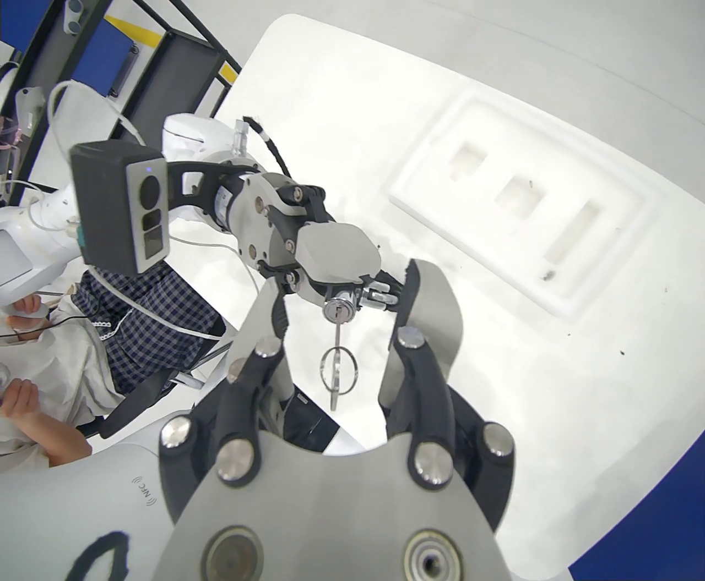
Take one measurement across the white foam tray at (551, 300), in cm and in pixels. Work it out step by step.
Real span ≈ 23.6 cm
Edge pixels: (480, 263), (574, 128)
Span in pixels = √((574 - 480)² + (263 - 128)²) = 165 px
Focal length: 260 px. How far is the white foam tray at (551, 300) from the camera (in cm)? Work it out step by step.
Distance = focal length × real span / span in pixels = 260 × 23.6 / 165 = 37.2 cm
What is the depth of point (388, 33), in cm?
114.2
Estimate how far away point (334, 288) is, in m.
0.157
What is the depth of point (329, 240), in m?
0.160
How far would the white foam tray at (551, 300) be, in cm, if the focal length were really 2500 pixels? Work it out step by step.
Distance = focal length × real span / span in pixels = 2500 × 23.6 / 165 = 357.6 cm
